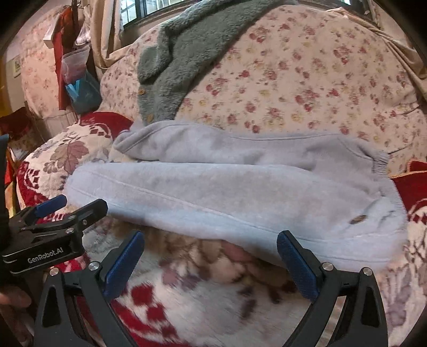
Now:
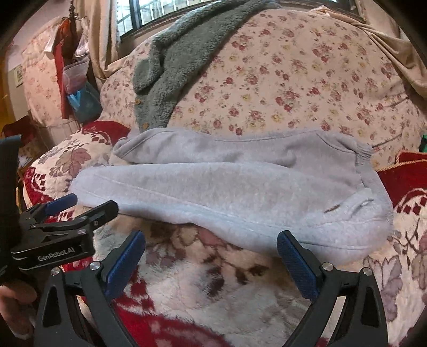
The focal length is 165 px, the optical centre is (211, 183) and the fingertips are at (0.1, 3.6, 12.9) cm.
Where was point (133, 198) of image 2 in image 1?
[141, 202]
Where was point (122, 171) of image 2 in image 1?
[126, 169]
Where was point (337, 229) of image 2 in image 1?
[367, 241]
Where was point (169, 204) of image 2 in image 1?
[185, 210]
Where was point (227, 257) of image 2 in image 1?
[258, 274]
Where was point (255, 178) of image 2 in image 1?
[285, 184]
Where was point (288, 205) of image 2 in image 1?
[318, 215]
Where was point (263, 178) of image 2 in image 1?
[292, 184]
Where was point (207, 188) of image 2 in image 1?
[233, 193]
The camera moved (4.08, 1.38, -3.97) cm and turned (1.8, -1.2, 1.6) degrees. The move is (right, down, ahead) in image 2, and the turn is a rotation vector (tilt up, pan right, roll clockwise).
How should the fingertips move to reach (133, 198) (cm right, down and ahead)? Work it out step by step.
Same point in image 1: (141, 202)
Lens distortion: too large to triangulate
Estimated depth ≈ 29.0 cm
Right of the camera ≈ -14.9 cm
Down from the camera ≈ 2.9 cm
From the fingertips = (right, down, depth) − fingertips = (-14.9, 2.9, 29.0) − (0.1, 3.6, 12.9) = (-15.0, -0.7, 16.1) cm
Would the fingertips close on that exact spot? no
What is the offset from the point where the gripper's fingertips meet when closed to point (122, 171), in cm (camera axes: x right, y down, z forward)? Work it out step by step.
Same point in image 1: (126, 169)
Lens distortion: too large to triangulate
Estimated depth ≈ 30.6 cm
Right of the camera ≈ -18.5 cm
Down from the camera ≈ -2.6 cm
From the fingertips = (right, down, depth) − fingertips = (-18.5, -2.6, 30.6) − (0.1, 3.6, 12.9) = (-18.6, -6.2, 17.7) cm
Would the fingertips close on that exact spot? no
